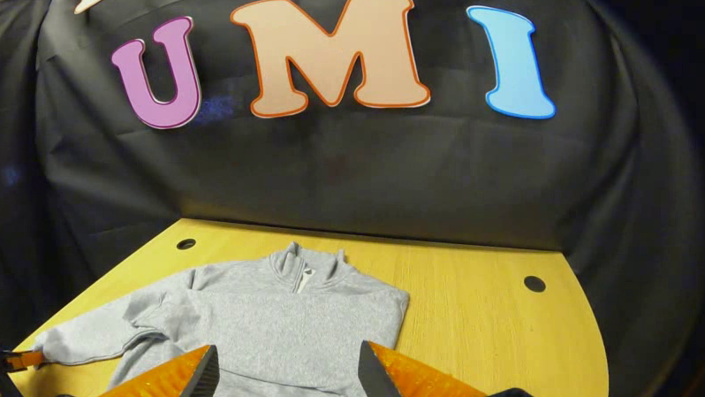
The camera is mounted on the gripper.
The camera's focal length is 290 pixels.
- estimated depth of the spot at column 489, row 211: 593 mm
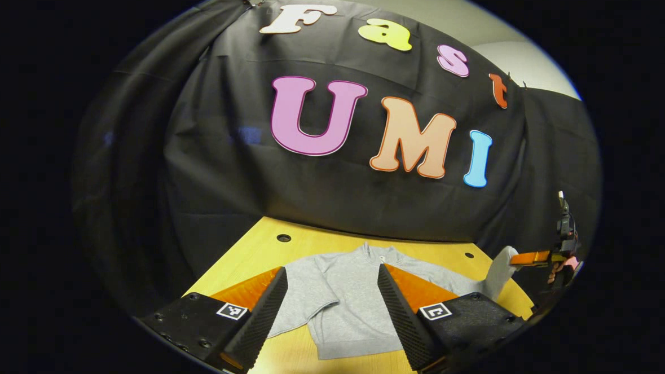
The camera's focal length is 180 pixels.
- estimated depth of the wall at pixel column 210, row 169: 591 mm
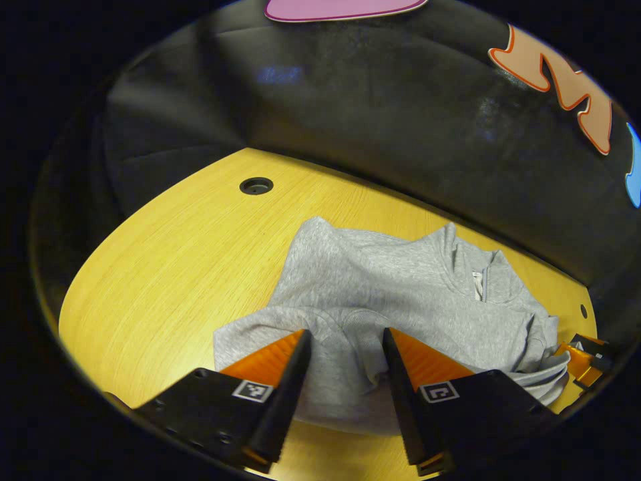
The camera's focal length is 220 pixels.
- estimated depth of the black cloth wall at pixel column 388, row 120: 265 mm
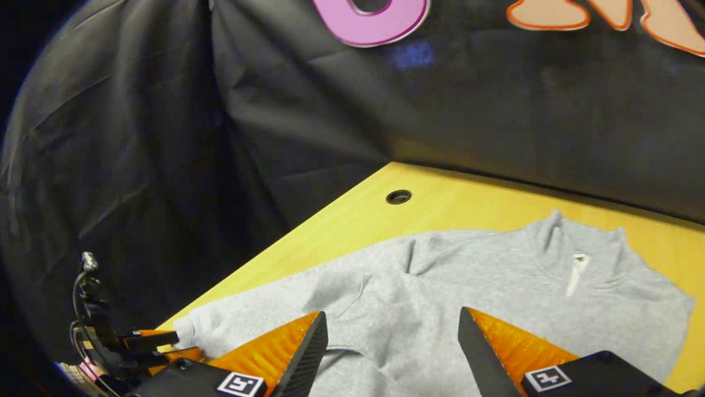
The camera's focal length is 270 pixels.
- estimated depth of the table at pixel column 474, row 204: 423 mm
